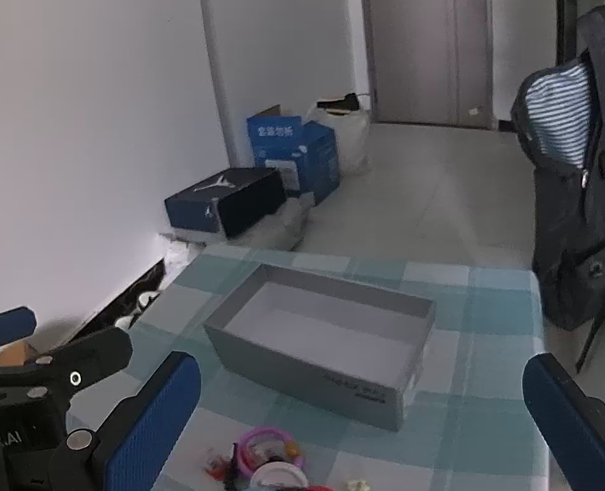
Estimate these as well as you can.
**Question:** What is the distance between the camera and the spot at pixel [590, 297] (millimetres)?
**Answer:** Maybe 412 mm.

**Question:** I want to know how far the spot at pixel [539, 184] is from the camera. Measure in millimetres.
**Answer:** Roughly 460 mm.

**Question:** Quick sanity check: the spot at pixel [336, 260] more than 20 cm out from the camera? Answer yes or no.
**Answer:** Yes.

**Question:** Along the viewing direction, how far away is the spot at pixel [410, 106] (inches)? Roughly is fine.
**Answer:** Roughly 96 in.

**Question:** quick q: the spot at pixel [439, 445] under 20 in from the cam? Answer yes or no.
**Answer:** Yes.

